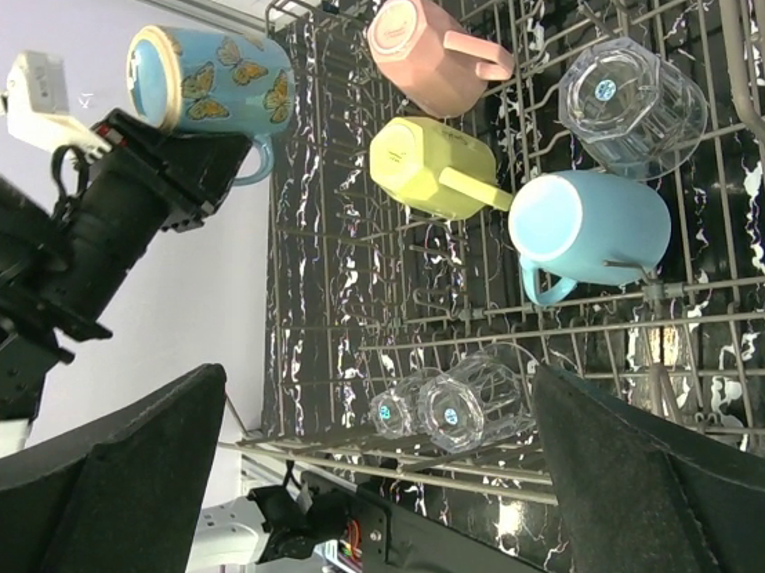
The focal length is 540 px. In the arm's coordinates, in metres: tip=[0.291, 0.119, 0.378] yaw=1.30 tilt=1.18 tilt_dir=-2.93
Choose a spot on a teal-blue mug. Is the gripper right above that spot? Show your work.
Teal-blue mug: at (214, 80)
Where the gripper would land: (761, 357)
Error right in the picture ≈ -0.270 m
Error up in the picture ≈ 0.217 m
Picture right, in the arm's axes = (cos(yaw), sin(yaw)) = (cos(1.30), sin(1.30)) = (0.267, 0.964)
Picture up, in the arm's axes = (-sin(yaw), cos(yaw)) = (-0.964, 0.267)
Move = error right · picture right + error up · picture up = -0.270 · (0.267, 0.964) + 0.217 · (-0.964, 0.267) = (-0.281, -0.202) m
New position = tip + move = (0.291, 0.119) + (-0.281, -0.202) = (0.010, -0.083) m
Length of the move = √((-0.281)² + (-0.202)²) = 0.346 m
Lined up (within 0.02 m)? 0.346 ≥ 0.02, so no
